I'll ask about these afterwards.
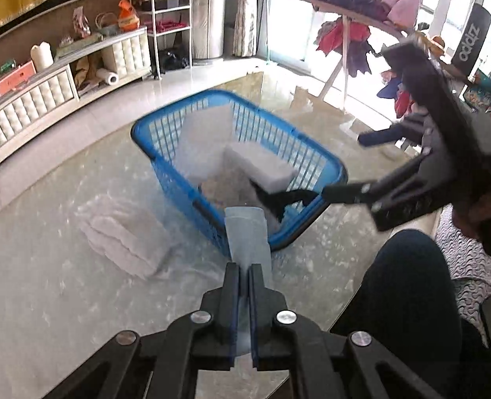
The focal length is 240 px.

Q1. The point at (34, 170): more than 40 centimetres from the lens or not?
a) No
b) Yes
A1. b

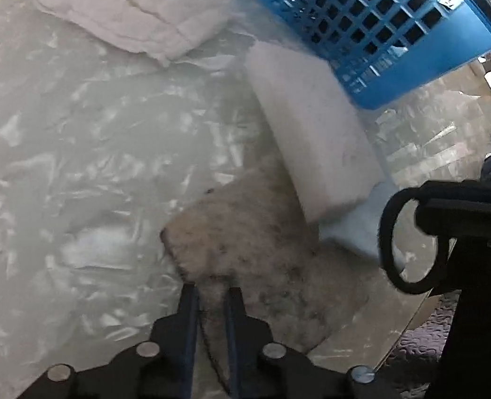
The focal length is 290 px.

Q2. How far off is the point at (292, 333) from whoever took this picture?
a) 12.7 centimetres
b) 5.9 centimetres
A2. a

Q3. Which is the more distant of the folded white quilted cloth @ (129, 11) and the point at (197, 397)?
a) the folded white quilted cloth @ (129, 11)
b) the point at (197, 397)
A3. a

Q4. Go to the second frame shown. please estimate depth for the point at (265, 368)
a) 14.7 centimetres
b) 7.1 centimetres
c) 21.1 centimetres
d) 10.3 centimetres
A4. b

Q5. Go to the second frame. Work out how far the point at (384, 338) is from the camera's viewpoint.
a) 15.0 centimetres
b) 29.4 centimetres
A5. a

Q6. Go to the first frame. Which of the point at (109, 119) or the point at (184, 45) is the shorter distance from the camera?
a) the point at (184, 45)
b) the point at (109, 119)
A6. b

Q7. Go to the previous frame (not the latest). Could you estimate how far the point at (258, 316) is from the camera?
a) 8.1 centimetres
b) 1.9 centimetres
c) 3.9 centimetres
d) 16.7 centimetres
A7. a

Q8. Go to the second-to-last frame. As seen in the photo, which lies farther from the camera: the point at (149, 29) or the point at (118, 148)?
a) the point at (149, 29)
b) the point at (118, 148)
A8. a

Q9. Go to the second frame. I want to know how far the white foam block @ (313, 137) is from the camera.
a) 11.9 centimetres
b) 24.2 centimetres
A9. a

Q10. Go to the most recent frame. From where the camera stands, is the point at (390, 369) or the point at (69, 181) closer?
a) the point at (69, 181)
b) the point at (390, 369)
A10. a

